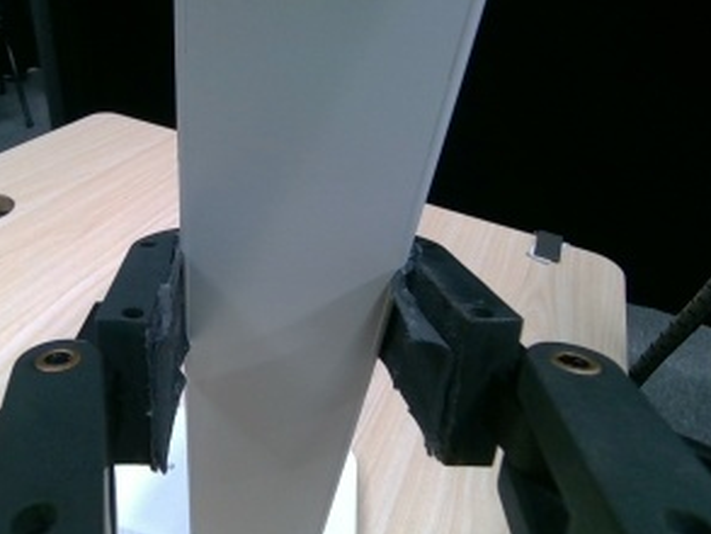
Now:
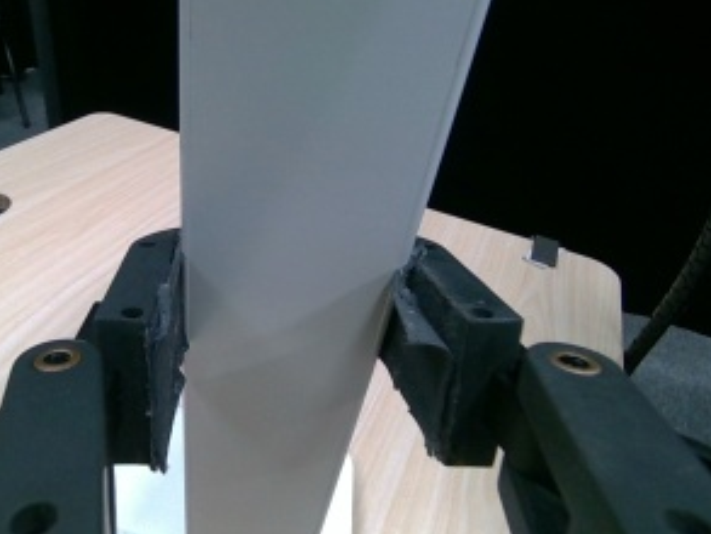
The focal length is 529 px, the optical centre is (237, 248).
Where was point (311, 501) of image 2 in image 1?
[313, 501]
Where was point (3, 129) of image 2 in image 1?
[6, 130]
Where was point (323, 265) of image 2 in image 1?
[321, 270]
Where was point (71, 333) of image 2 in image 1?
[72, 334]
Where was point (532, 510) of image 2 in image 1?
on the gripper
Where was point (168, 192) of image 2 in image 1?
[170, 193]
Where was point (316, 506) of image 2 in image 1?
[318, 506]
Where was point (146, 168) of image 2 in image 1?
[148, 168]
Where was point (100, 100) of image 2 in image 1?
[103, 100]
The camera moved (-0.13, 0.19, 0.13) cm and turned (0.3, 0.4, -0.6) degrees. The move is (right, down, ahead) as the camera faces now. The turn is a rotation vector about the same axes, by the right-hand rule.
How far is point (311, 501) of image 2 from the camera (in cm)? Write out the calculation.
Same point in image 1: (313, 501)
Lens distortion: small
With the camera's turn undone = (313, 501) rotated by (-0.3, -0.4, 0.6) degrees = (307, 505)
Disparity in x = 307 - 311 = -4 px, too small to triangulate
Depth ≈ 15.0 cm
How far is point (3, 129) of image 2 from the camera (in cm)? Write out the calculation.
Same point in image 1: (6, 130)
Lens distortion: small
With the camera's turn undone = (6, 130) rotated by (-0.3, -0.4, 0.6) degrees = (3, 130)
Disparity in y = 130 - 129 = 1 px, too small to triangulate
Depth ≈ 207.8 cm
